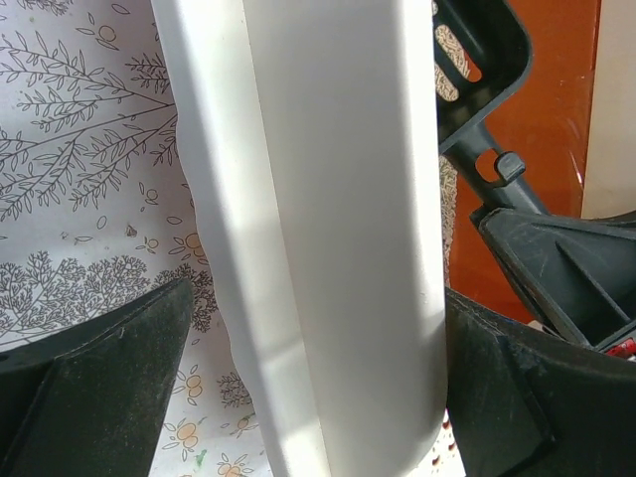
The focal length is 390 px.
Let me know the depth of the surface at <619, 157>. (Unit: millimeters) 254
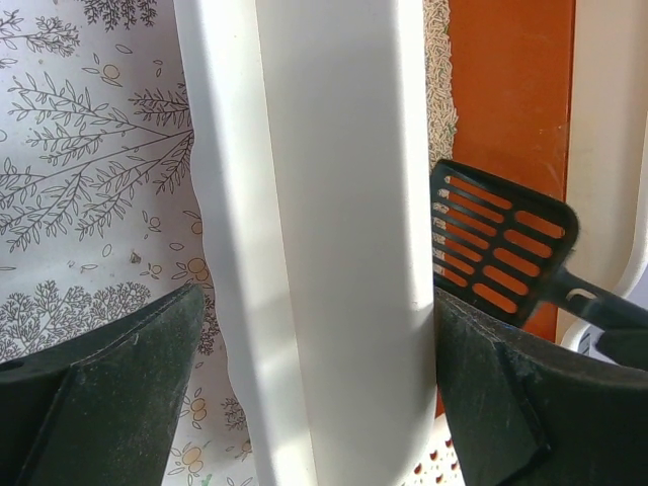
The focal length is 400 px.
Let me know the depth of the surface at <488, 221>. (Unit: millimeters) 290
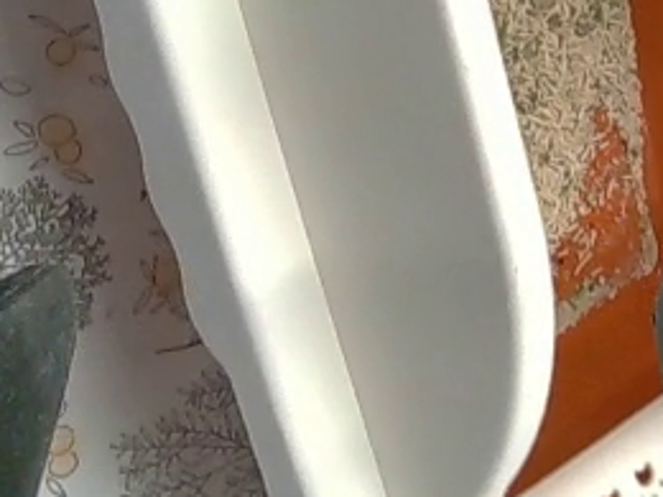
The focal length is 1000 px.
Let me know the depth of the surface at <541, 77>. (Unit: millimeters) 392
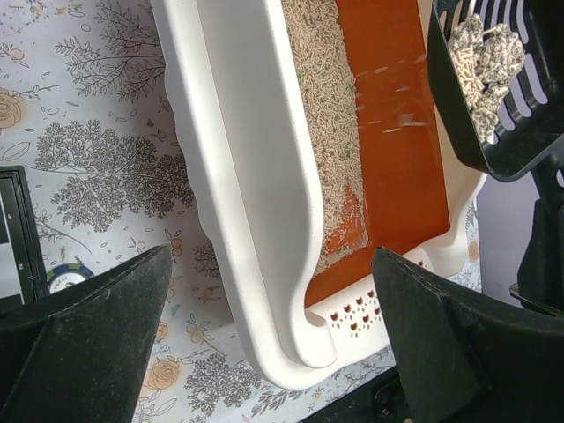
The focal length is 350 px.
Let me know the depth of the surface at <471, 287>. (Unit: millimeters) 631
